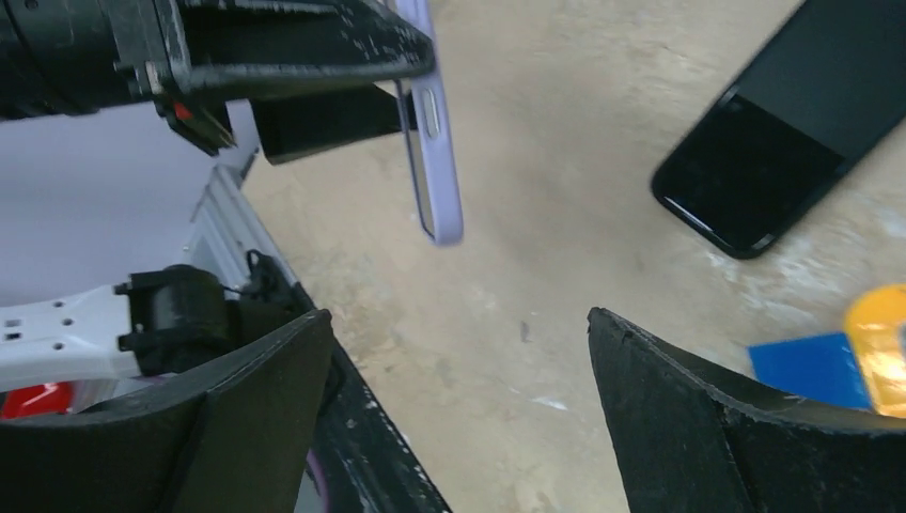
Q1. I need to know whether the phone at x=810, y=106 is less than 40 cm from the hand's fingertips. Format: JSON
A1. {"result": true}

